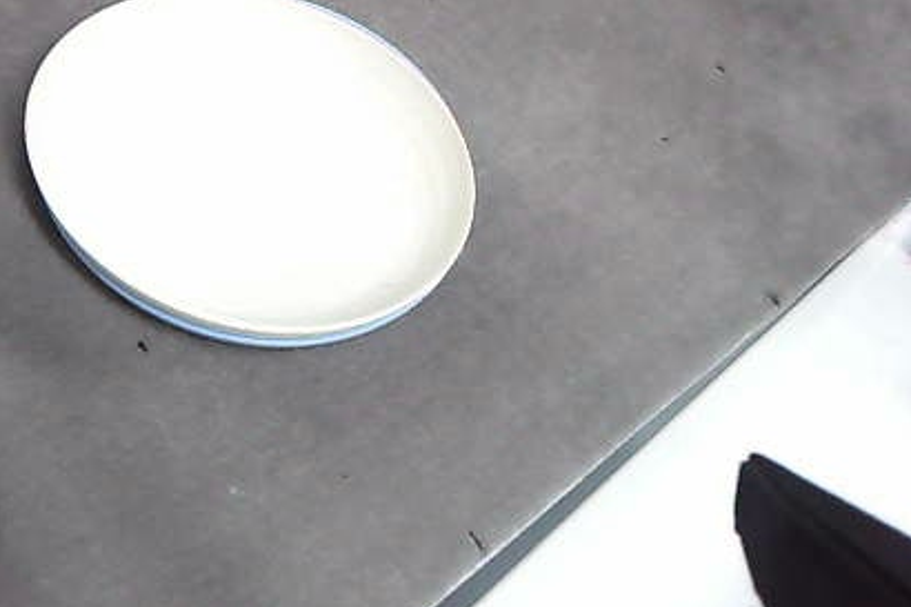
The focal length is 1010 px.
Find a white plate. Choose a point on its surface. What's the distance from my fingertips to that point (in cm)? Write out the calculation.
Where the fingertips would meet: at (376, 487), depth ≈ 12.3 cm
White plate: at (249, 165), depth ≈ 47.6 cm
Ahead = object depth - fingertip depth = 47.6 - 12.3 = 35.3 cm
Right of the fingertips ≈ -5.7 cm
Down from the fingertips ≈ -6.7 cm
Straight-line distance = sqrt(ahead^2 + right^2 + down^2) = sqrt(35.3^2 + (-5.7)^2 + (-6.7)^2) = 36.4 cm
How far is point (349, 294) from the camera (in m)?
0.447
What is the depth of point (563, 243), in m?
0.506
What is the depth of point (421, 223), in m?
0.476
